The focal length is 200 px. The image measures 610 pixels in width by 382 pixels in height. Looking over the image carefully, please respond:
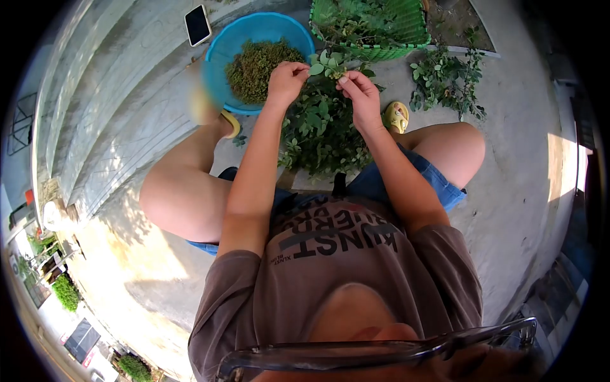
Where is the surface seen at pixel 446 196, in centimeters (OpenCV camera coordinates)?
(30.0, -0.6, 32.2)

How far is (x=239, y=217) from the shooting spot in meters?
0.306

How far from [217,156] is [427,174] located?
33.94 inches

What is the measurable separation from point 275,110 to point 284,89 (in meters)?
0.043

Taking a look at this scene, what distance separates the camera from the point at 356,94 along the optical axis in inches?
12.01

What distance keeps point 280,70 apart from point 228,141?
560 mm

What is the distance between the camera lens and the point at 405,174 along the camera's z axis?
31.9 centimetres

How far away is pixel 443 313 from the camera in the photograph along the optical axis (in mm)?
145

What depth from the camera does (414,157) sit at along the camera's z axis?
1.221 feet

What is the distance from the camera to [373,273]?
215mm

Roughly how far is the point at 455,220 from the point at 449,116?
0.607 m

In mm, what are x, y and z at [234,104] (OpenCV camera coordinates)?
(-221, -314, 570)

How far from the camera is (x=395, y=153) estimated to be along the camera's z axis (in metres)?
0.323

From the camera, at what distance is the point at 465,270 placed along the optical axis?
0.583ft

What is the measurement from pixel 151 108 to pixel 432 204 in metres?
1.081

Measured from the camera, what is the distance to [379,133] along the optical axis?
32.0 centimetres

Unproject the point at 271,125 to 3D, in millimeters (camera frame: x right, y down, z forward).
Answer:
(-51, -126, 316)
